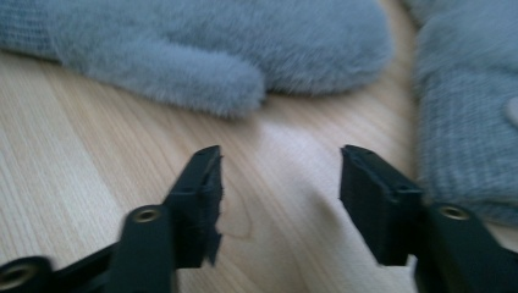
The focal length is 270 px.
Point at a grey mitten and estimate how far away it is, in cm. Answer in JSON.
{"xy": [197, 53], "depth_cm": 12.2}
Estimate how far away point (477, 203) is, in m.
0.100
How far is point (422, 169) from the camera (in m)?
0.113
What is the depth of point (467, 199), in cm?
9.9
